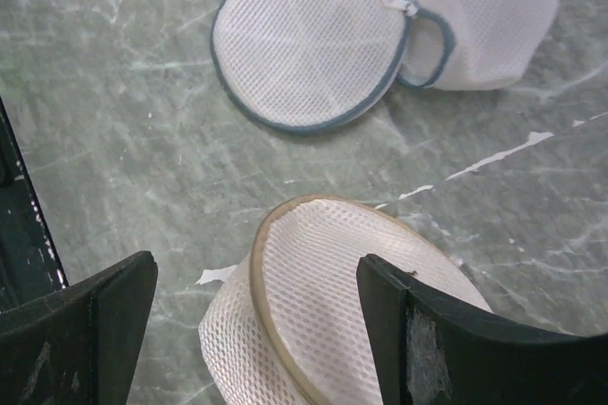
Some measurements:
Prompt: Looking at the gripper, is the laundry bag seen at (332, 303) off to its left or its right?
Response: Right.

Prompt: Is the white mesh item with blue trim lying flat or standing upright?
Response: Lying flat

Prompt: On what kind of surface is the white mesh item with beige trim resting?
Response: It is resting on a grey surface with a marble-like pattern.

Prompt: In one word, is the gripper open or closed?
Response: Open

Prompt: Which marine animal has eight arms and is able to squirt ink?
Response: An octopus

